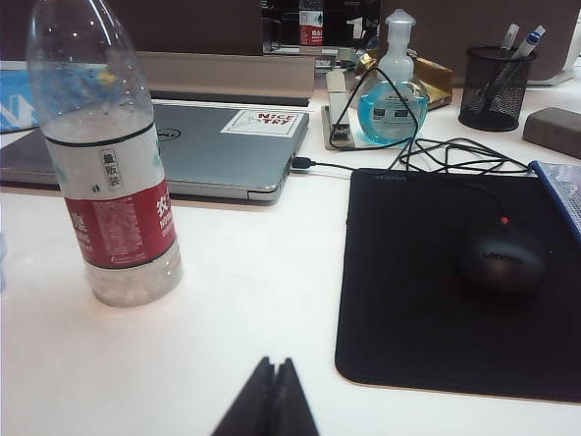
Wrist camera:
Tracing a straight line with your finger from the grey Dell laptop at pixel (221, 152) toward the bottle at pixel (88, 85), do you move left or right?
left

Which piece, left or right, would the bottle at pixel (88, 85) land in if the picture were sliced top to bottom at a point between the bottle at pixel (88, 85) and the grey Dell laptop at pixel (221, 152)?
left

